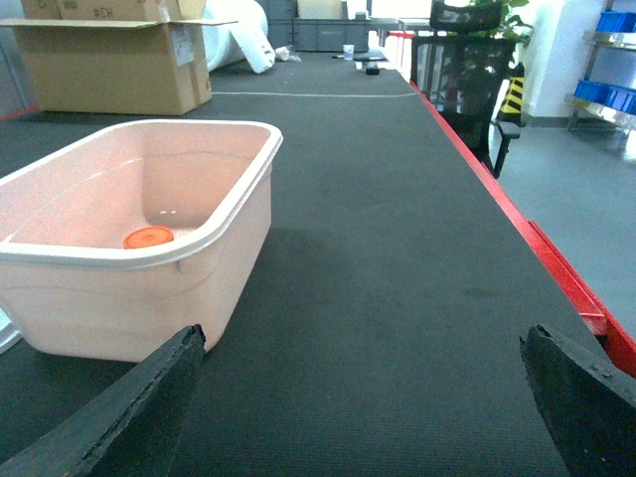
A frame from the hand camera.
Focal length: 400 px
please estimate depth for the spot at pixel (518,226)
[millimeters] Digits only.

623

Who's closer to the camera, the spot at pixel (289,297) or the spot at pixel (226,271)?

spot at pixel (226,271)

What is the true 3D distance from the spot at pixel (442,336) to the spot at pixel (224,369) (millimeters)? Digits only.

220

